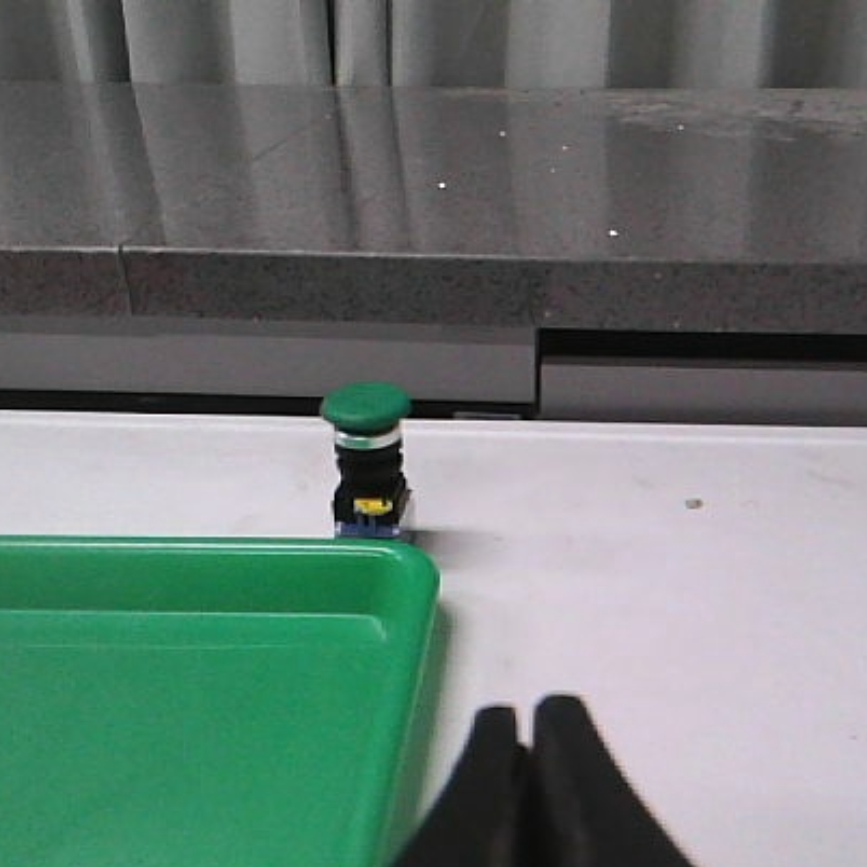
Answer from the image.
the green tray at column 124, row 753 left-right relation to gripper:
left
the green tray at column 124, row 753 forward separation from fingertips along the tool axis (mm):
219
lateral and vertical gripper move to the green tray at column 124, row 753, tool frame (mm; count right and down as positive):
[-141, 144]
